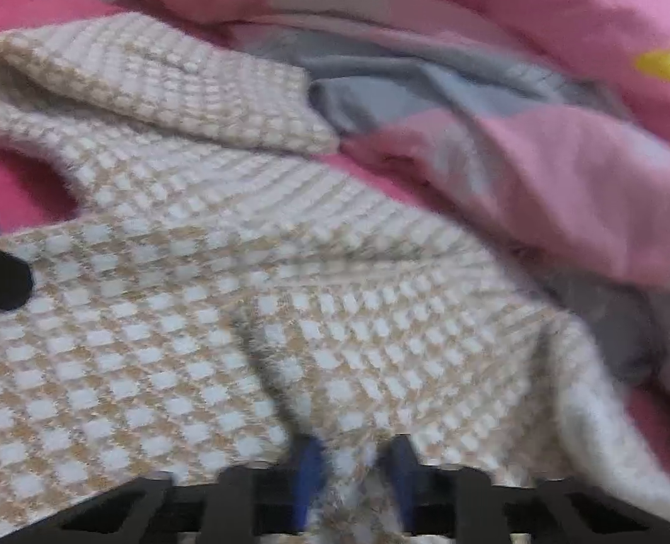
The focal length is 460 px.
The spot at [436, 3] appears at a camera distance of 0.301 meters.
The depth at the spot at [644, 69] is 0.266 meters.
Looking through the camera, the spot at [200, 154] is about 0.244 meters away.
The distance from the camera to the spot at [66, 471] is 0.109 meters.
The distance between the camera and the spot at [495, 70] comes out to 0.300 meters.
